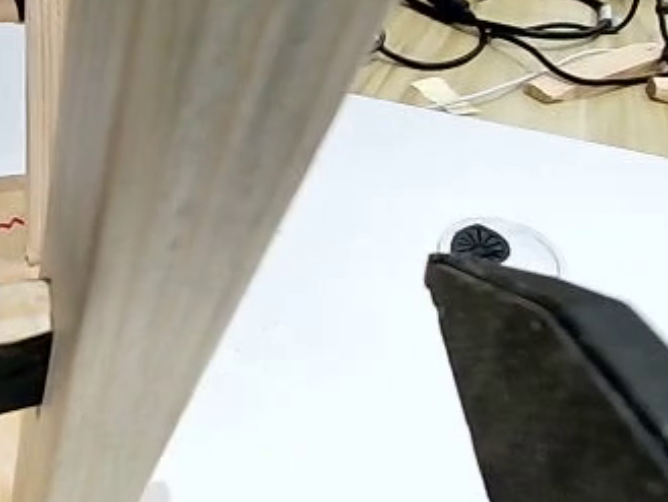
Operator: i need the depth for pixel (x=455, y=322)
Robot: It's 9.5 cm away.
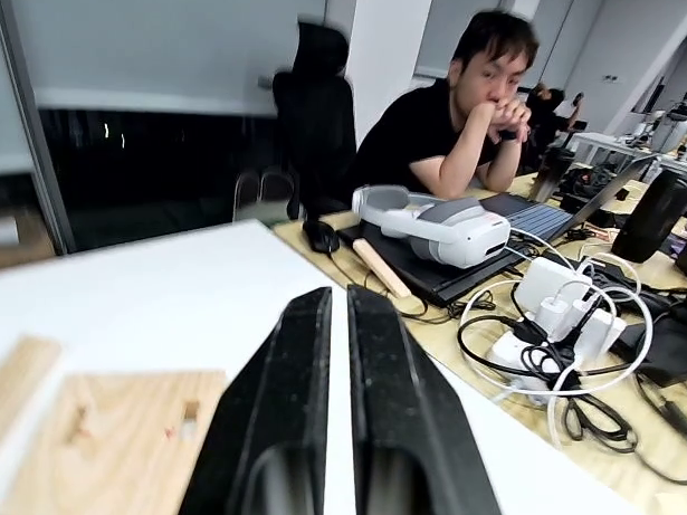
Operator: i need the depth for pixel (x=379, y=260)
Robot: It's 53.1 cm away.
